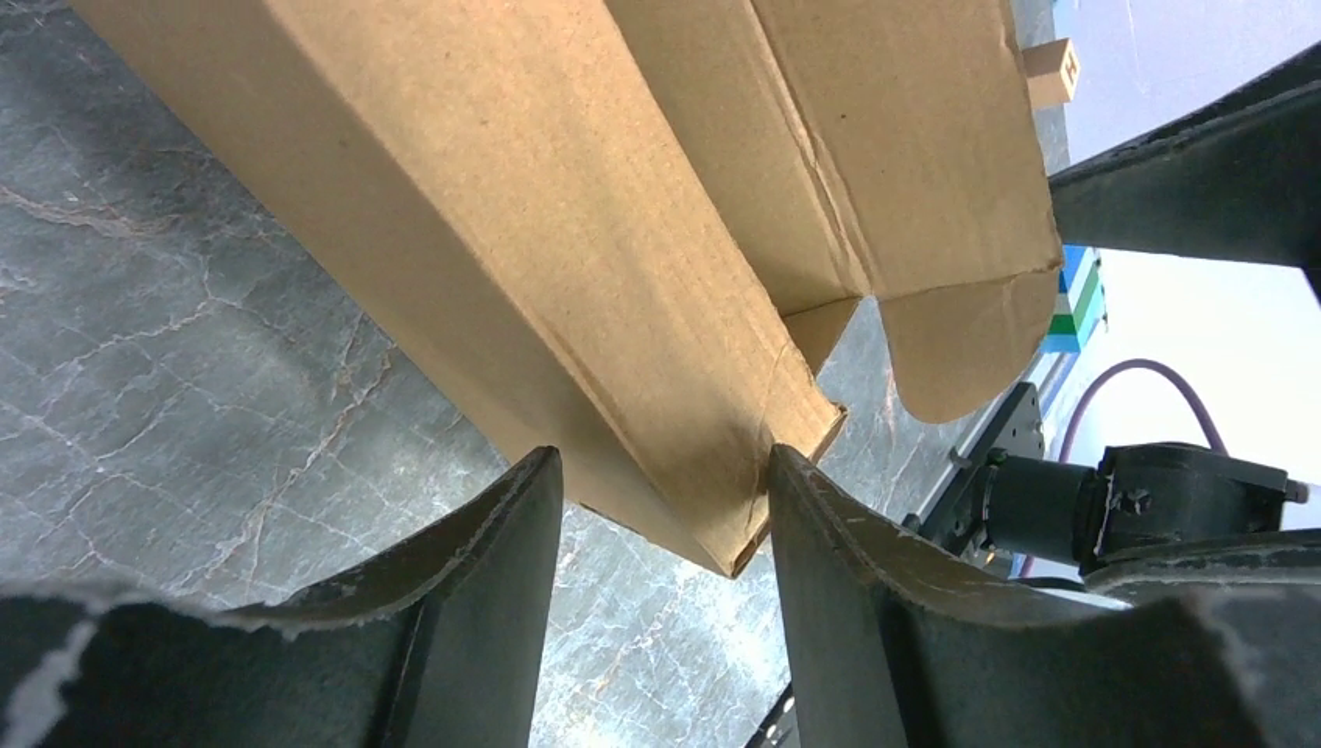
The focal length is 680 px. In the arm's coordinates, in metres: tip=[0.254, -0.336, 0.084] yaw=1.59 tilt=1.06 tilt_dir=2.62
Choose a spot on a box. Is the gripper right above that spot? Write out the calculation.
Box: pixel (516, 194)
Going straight down, the gripper lands at: (662, 460)
Error right in the picture ≈ -0.045 m
Error up in the picture ≈ 0.049 m
Picture right, in the arm's axes = (cos(yaw), sin(yaw)) = (cos(1.59), sin(1.59)) = (-0.019, 1.000)
Picture up, in the arm's axes = (-sin(yaw), cos(yaw)) = (-1.000, -0.019)
Move = error right × picture right + error up × picture up = -0.045 × (-0.019, 1.000) + 0.049 × (-1.000, -0.019) = (-0.048, -0.046) m
New position = tip + move = (0.254, -0.336) + (-0.048, -0.046) = (0.206, -0.382) m
Length of the move = √((-0.048)² + (-0.046)²) = 0.066 m
Lined up (within 0.02 m)? 0.066 ≥ 0.02, so no
